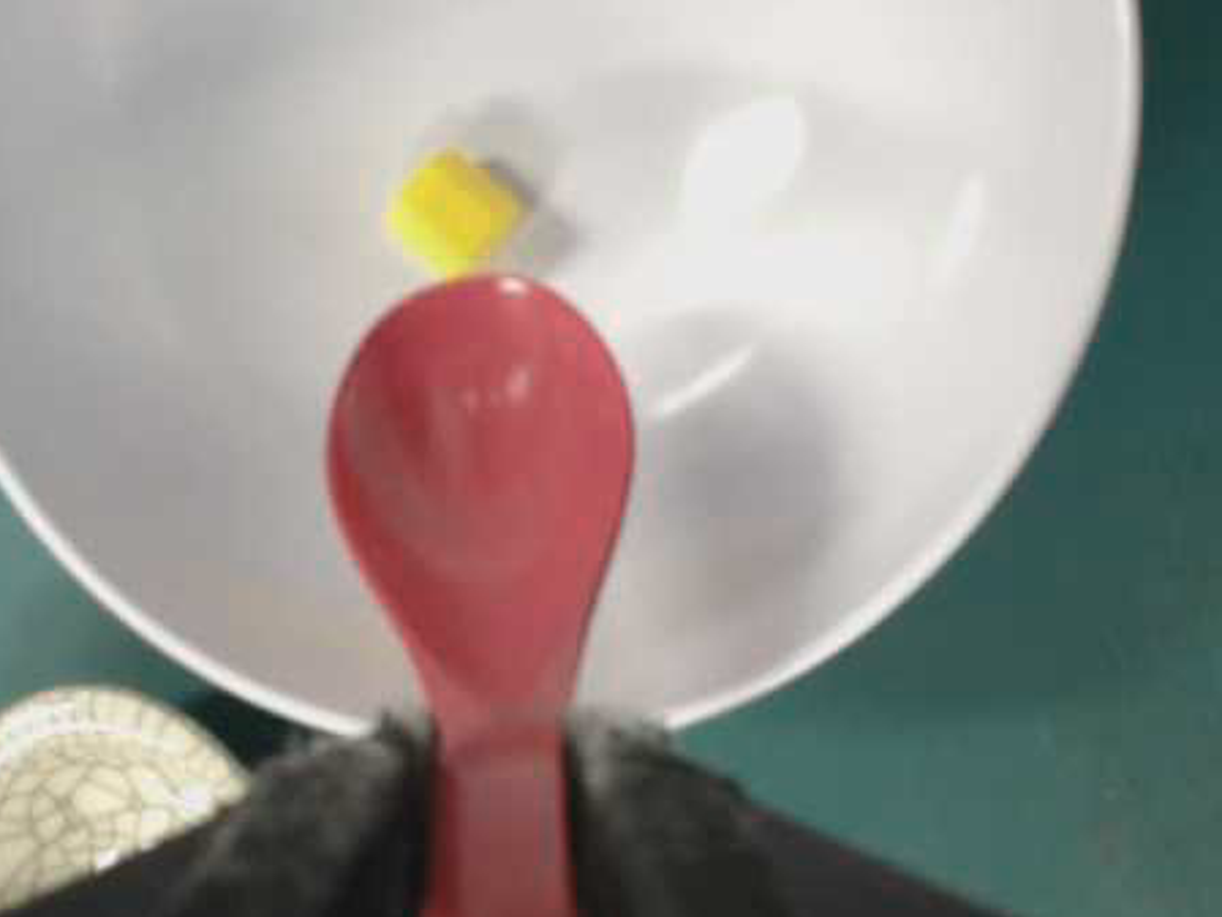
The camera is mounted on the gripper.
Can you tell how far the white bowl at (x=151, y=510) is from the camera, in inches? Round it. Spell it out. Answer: Nine inches
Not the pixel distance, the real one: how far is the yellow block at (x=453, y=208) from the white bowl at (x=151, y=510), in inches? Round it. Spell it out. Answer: Two inches
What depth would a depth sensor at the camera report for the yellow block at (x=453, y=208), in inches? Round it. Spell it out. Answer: Nine inches
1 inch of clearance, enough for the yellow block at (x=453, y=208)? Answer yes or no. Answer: Yes
